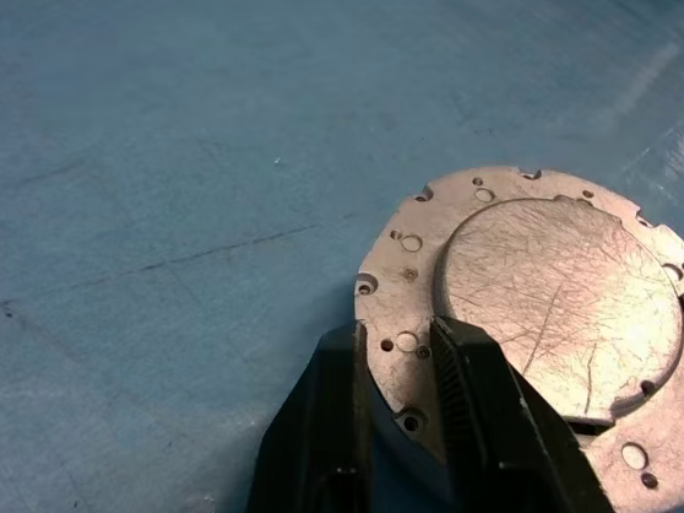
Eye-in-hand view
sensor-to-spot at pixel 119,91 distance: 18 cm.
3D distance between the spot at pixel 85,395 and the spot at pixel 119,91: 12 cm.
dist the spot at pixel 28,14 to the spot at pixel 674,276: 24 cm.
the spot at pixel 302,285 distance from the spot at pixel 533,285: 7 cm.
